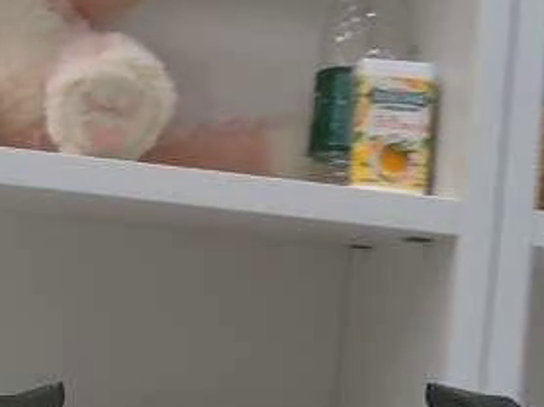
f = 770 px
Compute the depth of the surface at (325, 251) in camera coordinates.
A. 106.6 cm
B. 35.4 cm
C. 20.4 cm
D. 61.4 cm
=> D.
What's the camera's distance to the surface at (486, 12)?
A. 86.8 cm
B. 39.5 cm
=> B.
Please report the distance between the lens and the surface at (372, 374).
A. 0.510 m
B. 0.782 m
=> A.
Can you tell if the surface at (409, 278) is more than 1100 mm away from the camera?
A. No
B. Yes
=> A.
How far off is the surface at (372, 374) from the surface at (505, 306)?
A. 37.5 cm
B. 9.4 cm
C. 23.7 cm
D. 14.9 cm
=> D.
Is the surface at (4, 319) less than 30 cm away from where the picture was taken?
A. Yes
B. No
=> B.
